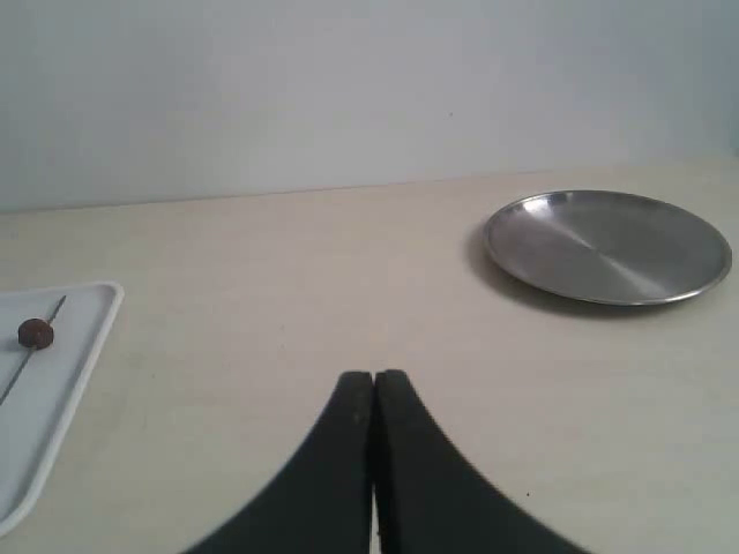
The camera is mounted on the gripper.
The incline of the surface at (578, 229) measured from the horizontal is 4 deg.
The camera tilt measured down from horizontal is 33 deg.
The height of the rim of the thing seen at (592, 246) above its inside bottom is 1.3 cm.
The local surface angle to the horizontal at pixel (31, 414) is 1 deg.
